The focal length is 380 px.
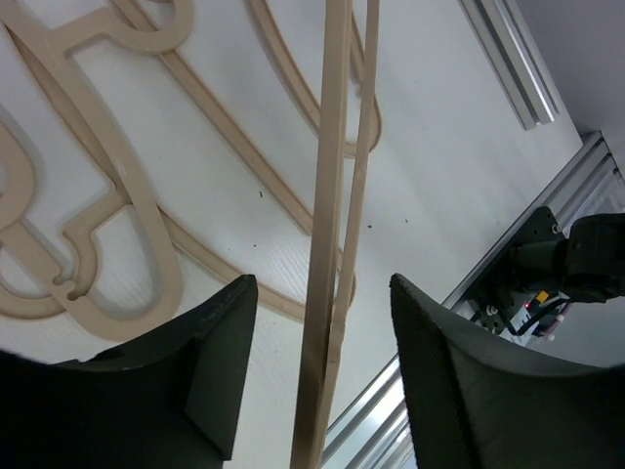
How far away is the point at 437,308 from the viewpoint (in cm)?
10.5

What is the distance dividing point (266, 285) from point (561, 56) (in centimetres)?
57.9

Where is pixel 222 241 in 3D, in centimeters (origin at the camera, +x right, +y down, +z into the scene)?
(-8.3, 0.6, 33.2)

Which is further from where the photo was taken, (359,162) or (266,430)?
(359,162)

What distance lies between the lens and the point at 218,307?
10.7 centimetres

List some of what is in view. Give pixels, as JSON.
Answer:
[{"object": "thin beige hanger bar", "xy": [330, 194]}]

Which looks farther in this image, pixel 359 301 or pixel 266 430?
pixel 359 301

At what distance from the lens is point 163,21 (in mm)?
324

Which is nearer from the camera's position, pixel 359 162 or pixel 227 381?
pixel 227 381

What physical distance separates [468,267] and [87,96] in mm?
426

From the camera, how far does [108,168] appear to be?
0.294 metres

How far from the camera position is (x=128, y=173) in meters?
0.295

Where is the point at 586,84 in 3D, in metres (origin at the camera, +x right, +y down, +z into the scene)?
(0.418, -0.234, 0.587)

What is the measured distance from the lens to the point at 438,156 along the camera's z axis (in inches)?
18.03

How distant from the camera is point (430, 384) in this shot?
9.3cm

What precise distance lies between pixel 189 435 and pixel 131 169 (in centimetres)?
26.5

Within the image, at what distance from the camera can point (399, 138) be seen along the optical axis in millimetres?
432

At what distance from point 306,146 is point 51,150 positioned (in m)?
0.212
